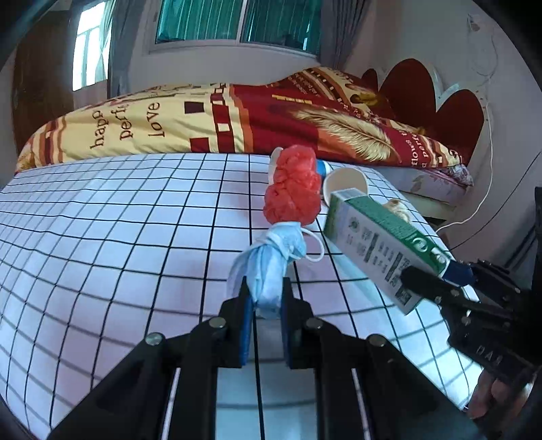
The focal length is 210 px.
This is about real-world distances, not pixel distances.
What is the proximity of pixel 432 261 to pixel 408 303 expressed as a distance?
0.139 ft

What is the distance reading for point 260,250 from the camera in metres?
0.113

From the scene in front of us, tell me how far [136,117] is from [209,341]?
1.720 feet

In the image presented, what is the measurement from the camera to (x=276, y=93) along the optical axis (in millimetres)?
747

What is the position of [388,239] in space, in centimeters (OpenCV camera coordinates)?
(10.0, 0.7, 14.6)

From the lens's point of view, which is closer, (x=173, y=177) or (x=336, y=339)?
(x=336, y=339)

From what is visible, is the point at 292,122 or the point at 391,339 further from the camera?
the point at 292,122

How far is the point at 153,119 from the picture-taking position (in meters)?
0.381

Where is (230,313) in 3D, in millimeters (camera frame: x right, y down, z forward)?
(-15, 35, 83)

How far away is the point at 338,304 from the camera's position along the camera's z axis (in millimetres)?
184

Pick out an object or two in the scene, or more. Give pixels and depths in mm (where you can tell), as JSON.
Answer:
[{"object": "white cable", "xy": [491, 165]}, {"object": "checked table", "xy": [135, 220], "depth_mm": 236}, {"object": "crumpled blue face mask", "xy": [271, 267], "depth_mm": 109}]

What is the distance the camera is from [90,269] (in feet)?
0.546

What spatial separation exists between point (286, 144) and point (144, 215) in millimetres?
346

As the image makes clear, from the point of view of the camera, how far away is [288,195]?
0.234 m

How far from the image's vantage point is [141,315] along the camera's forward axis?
0.148 meters

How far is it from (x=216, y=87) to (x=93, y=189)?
0.953m

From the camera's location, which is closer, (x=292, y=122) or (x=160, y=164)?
(x=160, y=164)

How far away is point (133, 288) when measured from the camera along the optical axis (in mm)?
165
